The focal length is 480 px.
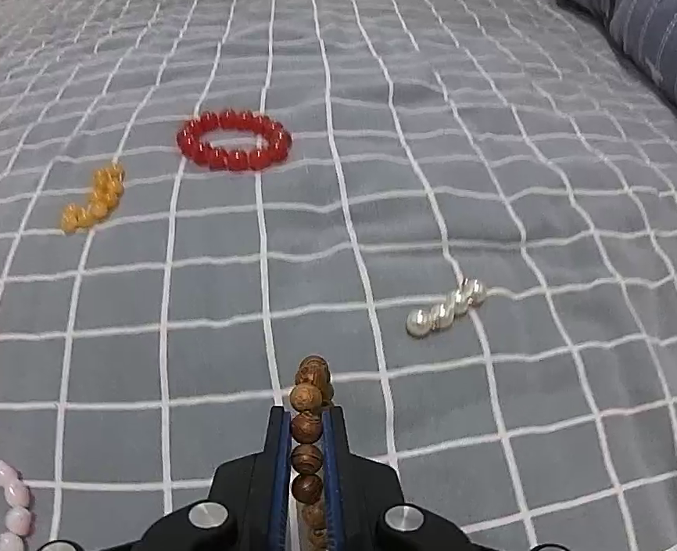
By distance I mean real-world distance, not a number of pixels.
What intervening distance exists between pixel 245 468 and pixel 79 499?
0.124 meters

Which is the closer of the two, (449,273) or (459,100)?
(449,273)

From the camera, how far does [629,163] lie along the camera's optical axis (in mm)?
311

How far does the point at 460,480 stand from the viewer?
18.1cm

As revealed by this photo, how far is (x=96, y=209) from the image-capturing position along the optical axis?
259 mm

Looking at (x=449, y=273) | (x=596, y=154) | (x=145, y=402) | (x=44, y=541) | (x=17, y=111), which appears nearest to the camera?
(x=44, y=541)

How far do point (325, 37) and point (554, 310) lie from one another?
364 mm

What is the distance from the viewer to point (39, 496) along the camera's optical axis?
6.27 inches

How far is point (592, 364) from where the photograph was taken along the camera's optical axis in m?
0.214

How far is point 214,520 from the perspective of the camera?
0.072m

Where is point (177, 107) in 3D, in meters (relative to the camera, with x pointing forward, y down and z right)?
(0.347, -0.133, -0.124)

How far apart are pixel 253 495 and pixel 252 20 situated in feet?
1.737

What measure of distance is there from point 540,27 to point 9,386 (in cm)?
66.8

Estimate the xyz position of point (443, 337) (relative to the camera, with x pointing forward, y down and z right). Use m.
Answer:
(0.221, 0.029, 0.049)

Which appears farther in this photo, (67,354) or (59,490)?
(67,354)

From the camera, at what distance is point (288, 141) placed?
0.310 metres

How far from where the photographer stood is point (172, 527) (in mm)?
69

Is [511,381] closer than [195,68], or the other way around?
[511,381]

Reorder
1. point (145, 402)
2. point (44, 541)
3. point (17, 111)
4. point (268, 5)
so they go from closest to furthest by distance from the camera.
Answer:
point (44, 541) → point (145, 402) → point (17, 111) → point (268, 5)

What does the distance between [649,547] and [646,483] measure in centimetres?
3.1

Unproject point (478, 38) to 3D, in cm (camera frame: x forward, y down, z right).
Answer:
(47.9, -26.6, 15.9)

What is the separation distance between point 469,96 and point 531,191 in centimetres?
13.0

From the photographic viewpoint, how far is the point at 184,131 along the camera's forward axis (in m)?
0.313
